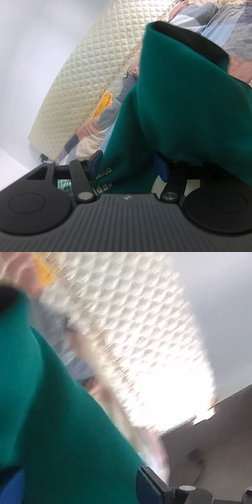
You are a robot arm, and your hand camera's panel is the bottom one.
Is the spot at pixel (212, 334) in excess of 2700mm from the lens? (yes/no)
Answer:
No
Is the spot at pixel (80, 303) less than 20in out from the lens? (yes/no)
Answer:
No
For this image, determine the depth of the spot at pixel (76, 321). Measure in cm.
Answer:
Around 104.6cm
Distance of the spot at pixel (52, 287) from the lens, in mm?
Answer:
Around 950mm
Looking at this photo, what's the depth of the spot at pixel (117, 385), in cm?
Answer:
Around 125.4cm
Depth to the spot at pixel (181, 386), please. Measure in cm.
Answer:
Around 138.9cm
